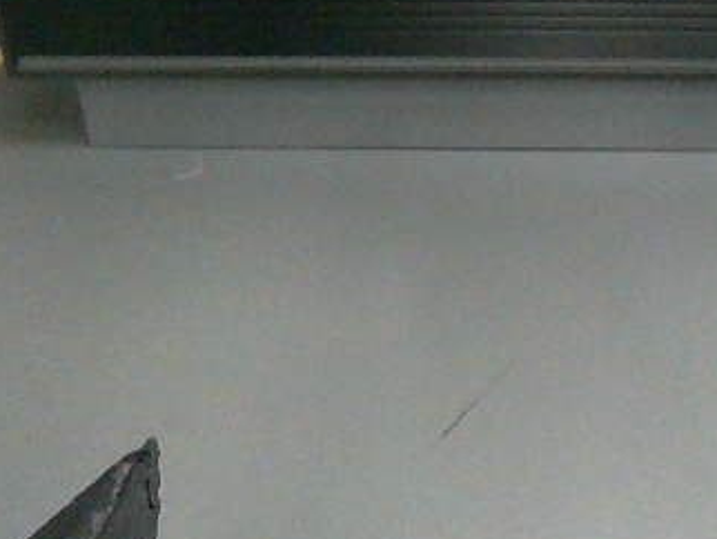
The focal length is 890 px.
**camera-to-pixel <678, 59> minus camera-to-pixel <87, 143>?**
-0.28m

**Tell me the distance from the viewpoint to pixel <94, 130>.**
1.65m

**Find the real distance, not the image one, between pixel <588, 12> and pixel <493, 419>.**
0.75m

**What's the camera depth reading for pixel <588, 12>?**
1.39m

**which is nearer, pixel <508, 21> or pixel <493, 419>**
pixel <493, 419>

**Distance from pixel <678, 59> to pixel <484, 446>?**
0.82m

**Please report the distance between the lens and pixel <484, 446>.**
0.93m

